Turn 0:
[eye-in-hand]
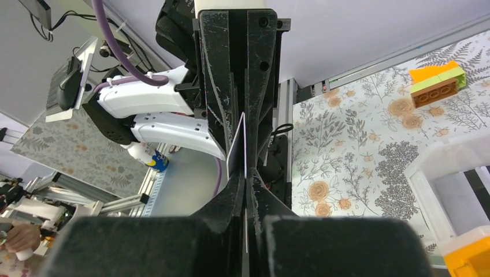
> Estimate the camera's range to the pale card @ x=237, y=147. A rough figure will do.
15 centimeters
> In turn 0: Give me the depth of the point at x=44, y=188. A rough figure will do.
186 centimeters
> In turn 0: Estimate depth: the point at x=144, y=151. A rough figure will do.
78 centimeters
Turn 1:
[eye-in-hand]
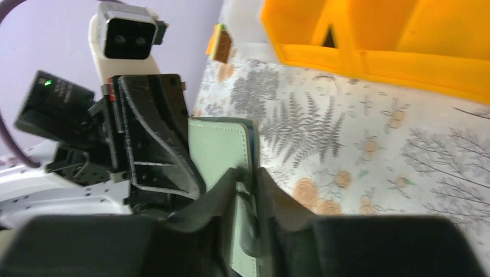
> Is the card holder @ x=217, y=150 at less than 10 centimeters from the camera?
no
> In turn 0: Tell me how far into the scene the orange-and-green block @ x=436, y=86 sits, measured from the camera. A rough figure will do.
41 centimeters
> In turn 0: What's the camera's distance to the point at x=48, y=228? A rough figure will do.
86 centimeters
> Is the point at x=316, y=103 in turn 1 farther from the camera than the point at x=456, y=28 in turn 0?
no
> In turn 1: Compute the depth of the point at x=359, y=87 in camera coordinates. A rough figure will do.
26 centimeters
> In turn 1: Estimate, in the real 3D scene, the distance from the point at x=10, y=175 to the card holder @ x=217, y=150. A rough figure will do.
33 centimeters
